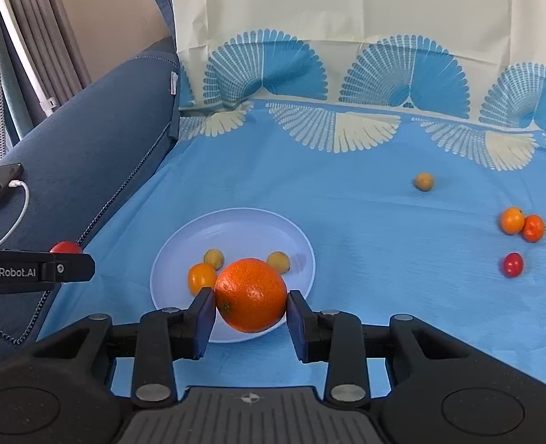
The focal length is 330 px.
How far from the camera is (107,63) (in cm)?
87.8

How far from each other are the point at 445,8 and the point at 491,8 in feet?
0.332

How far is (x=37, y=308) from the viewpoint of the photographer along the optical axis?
0.326 m

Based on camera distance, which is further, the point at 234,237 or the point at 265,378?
the point at 234,237

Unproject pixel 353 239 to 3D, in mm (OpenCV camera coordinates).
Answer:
(103, 22, 415)

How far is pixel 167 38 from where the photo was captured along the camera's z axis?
2.492 feet

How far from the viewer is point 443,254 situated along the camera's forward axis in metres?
0.377

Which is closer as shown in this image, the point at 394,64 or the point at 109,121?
the point at 109,121

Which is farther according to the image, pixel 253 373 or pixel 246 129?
pixel 246 129

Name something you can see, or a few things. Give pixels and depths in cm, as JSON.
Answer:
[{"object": "orange", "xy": [252, 295], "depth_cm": 13.1}]

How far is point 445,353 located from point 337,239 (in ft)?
1.141

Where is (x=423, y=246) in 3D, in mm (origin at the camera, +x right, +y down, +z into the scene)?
(193, 31, 391)

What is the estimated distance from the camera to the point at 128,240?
0.436 meters

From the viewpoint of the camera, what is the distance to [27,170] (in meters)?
0.352

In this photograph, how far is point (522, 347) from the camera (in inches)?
10.54

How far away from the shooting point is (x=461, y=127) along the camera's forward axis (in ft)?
1.781

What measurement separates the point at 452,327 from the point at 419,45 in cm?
49.6

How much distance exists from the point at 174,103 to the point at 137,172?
7.67 inches
